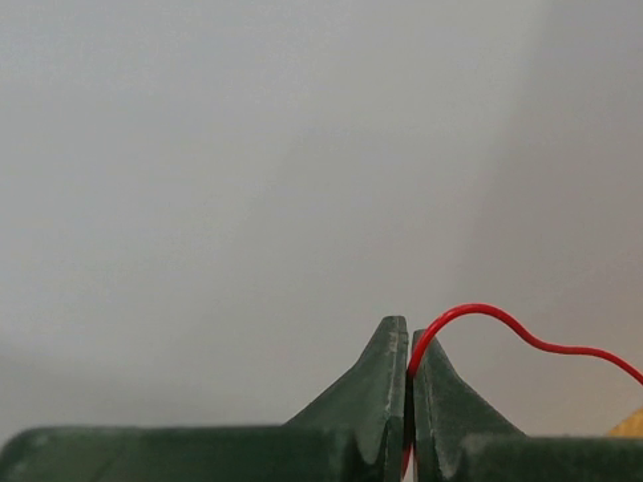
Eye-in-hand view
In camera coordinates, point (x=401, y=244) has a depth of 55 centimeters.
The depth of point (x=461, y=337) exceeds that of point (x=157, y=288) by 9 centimeters.
Relative to the camera, point (x=544, y=187) sits at a depth of 57 centimeters.
The vector from point (x=157, y=288) to point (x=573, y=233) has a length of 42 centimeters.
Looking through the camera, point (x=573, y=233) is about 59 centimeters away.
